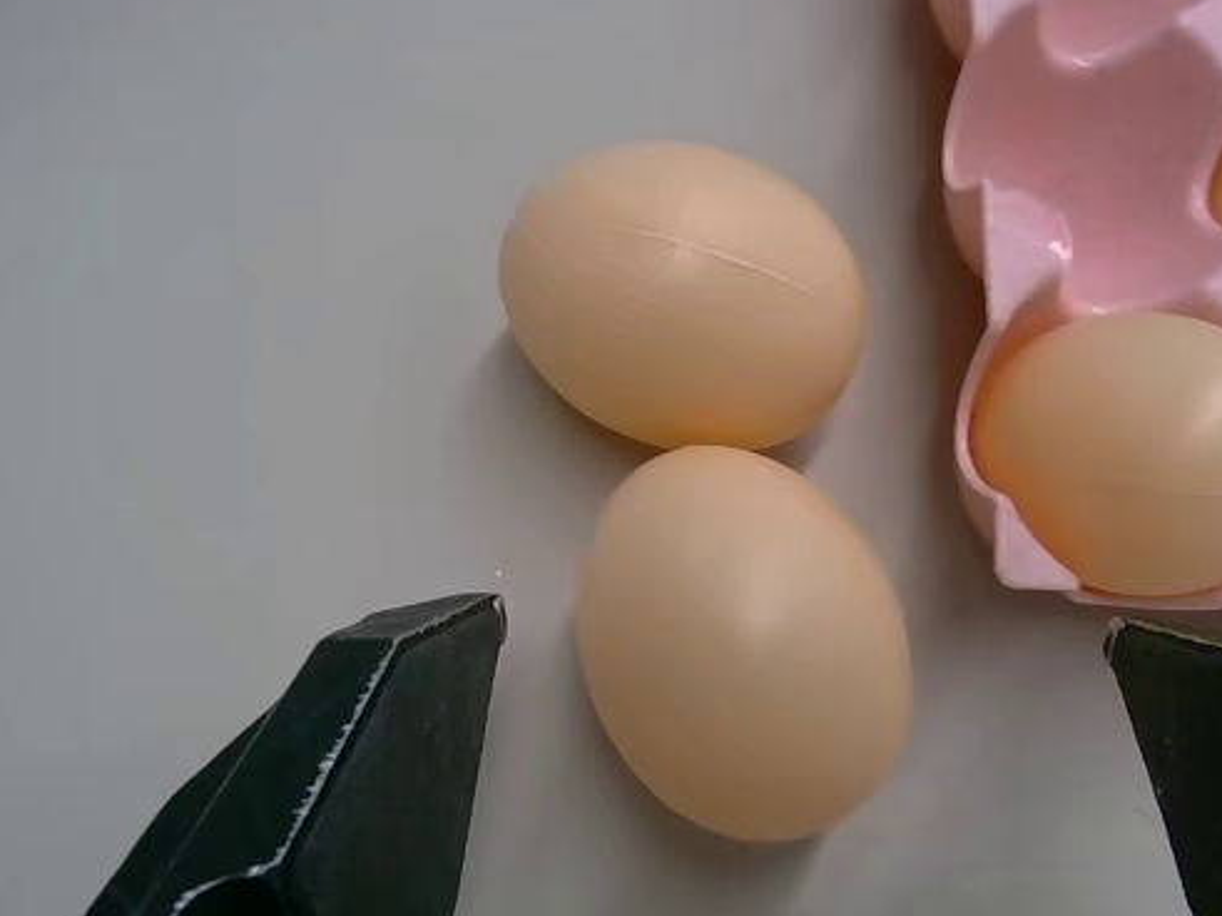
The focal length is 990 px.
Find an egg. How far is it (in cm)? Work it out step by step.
Pixel: (740, 616)
Edge pixels: (603, 510), (878, 785)
Size in pixels = sqrt((878 - 603)^2 + (785 - 510)^2) = 389 px
True size: about 4.5 cm
Depth = focal length * true size / size in pixels = 990 * 4.5 / 389 = 11.5 cm
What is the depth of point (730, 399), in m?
0.12
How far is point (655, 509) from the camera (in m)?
0.11
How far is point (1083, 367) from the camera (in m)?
0.13
